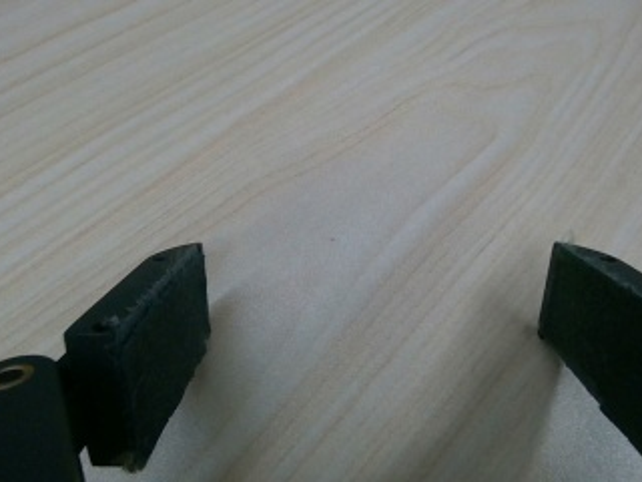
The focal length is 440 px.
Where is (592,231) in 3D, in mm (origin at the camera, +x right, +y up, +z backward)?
(72, 2, -112)

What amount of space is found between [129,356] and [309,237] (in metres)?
0.060

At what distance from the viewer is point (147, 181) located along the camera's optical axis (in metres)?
0.126

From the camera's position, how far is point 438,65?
0.474ft

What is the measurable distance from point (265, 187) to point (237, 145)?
1.8 cm

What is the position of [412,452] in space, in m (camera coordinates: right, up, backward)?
(0.019, -0.044, -0.090)

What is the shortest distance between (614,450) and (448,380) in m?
0.036

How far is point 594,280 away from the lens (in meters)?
0.074

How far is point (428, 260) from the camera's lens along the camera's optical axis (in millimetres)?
110

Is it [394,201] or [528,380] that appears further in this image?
[394,201]

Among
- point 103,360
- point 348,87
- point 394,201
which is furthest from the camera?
point 348,87

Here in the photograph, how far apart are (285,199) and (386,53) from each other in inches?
2.67

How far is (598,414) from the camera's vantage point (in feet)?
0.299

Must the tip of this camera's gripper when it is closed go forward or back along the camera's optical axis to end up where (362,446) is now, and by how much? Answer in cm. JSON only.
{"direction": "back", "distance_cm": 2.2}

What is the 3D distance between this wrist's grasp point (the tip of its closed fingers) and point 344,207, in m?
0.019

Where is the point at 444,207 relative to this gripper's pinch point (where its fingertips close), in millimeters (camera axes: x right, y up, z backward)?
(20, 17, -4)

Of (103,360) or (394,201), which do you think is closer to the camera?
(103,360)

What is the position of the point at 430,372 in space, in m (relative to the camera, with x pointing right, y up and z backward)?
(0.025, -0.030, -0.097)

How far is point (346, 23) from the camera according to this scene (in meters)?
0.157

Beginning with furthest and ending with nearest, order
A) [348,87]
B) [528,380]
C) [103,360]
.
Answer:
[348,87]
[528,380]
[103,360]

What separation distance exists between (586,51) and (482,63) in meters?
0.037

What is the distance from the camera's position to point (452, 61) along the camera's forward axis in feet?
0.477

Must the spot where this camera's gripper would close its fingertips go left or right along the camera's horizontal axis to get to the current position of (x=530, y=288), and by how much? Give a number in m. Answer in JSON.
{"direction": "right", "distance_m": 0.038}

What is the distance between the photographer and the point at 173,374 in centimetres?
7.5

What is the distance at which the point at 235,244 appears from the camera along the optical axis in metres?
0.115

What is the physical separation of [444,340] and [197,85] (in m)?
0.111
